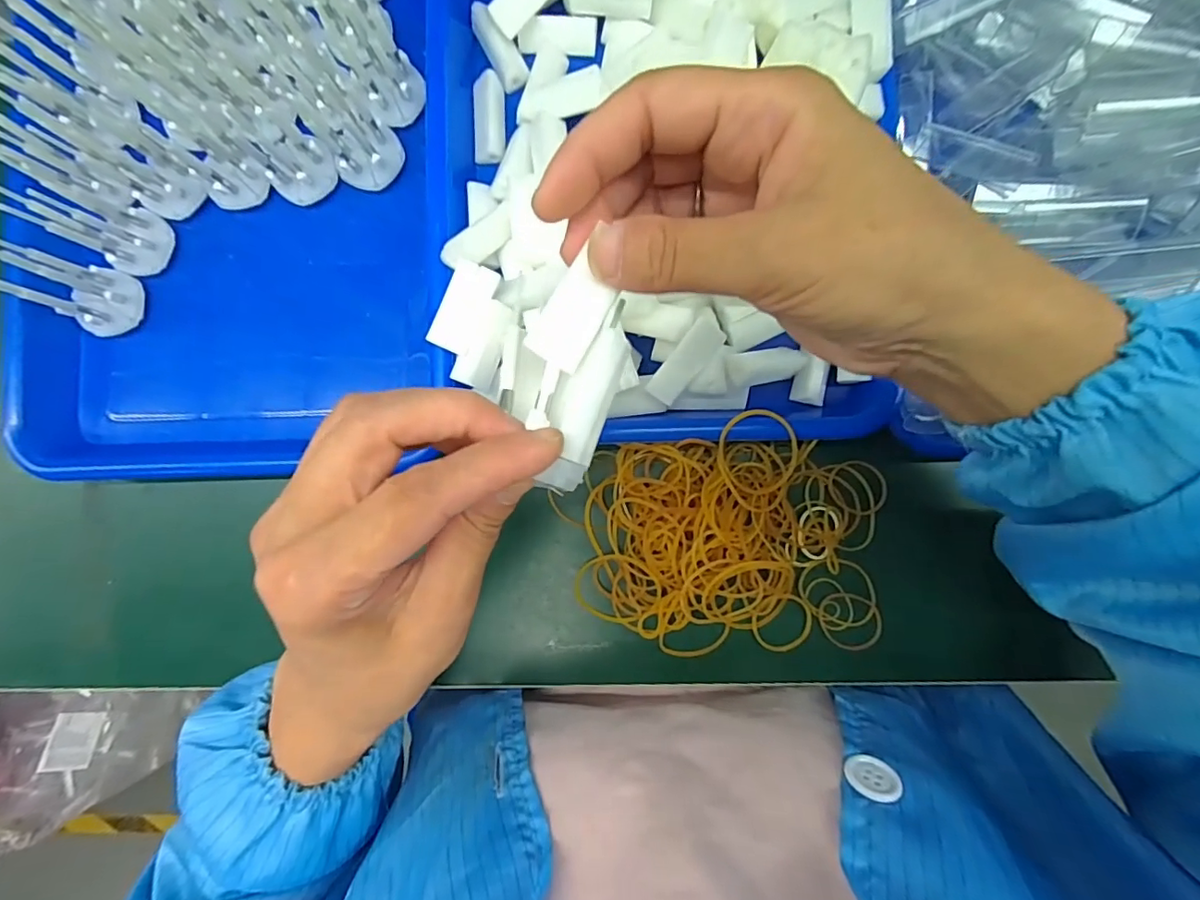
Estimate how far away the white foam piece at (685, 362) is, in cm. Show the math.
Opposite edges: (714, 314), (654, 397)
Real size: about 5.1 cm
Apparent size = sqrt((714 - 654)^2 + (397 - 314)^2) = 102 px
Focal length: about 530 px
Distance from the camera = focal length * real size / apparent size = 530 * 5.1 / 102 = 26.5 cm
